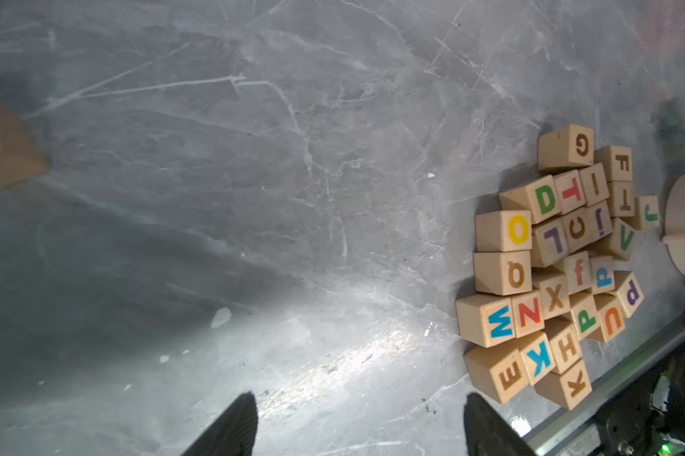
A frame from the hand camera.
(1) What does the arm have to do, in the gripper's frame, to bring its fingertips to the light-wood letter block at x=564, y=145?
A. left: 16.9 centimeters, down: 5.6 centimeters, forward: 18.4 centimeters
B. right: 16.9 centimeters, up: 5.6 centimeters, forward: 18.4 centimeters
C. right: 16.9 centimeters, down: 5.6 centimeters, forward: 18.4 centimeters
D. left: 16.9 centimeters, up: 5.6 centimeters, forward: 18.4 centimeters
Solution: B
